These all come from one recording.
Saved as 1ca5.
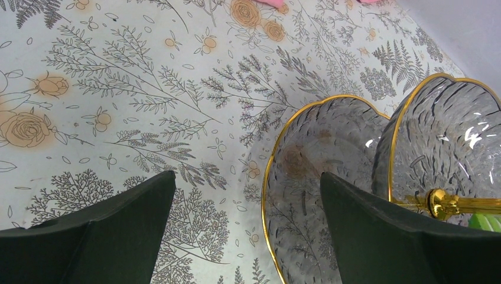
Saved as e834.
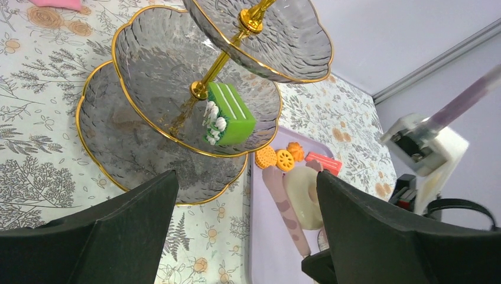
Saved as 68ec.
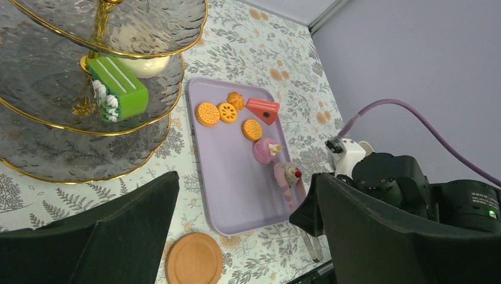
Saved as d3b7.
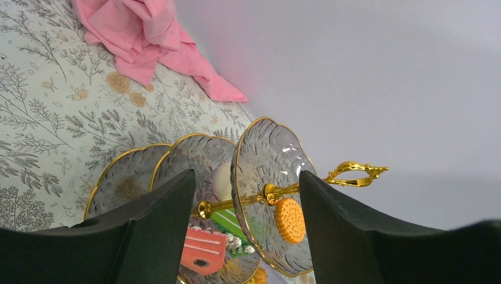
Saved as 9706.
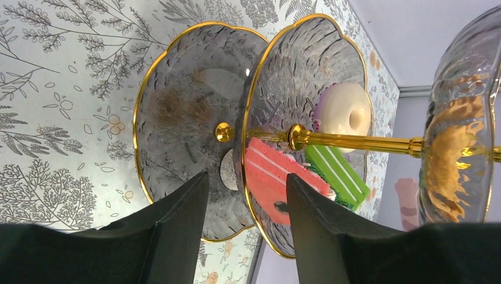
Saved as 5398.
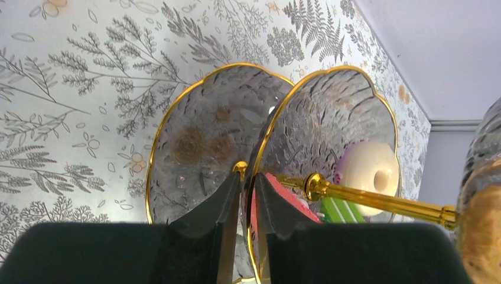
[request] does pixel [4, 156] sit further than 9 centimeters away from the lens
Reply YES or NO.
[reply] YES.
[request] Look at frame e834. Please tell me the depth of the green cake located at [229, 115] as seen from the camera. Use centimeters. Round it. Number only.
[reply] 24
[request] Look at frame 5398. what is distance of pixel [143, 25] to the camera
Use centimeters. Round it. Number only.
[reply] 23
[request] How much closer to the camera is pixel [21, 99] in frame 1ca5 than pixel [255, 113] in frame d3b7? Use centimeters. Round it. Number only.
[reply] 51
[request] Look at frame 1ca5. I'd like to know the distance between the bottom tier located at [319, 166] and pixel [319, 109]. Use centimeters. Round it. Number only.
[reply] 7
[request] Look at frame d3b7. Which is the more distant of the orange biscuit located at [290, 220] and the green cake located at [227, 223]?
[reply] green cake
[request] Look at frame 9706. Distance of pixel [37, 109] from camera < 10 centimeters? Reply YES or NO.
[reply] NO.
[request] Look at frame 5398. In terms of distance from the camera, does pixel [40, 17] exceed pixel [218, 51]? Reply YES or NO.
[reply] NO.
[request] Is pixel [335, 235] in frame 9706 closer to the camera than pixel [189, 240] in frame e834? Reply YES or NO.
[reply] YES.
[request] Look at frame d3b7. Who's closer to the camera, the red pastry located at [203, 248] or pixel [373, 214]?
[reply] pixel [373, 214]
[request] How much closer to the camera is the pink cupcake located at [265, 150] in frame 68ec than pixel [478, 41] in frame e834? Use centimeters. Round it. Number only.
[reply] 18
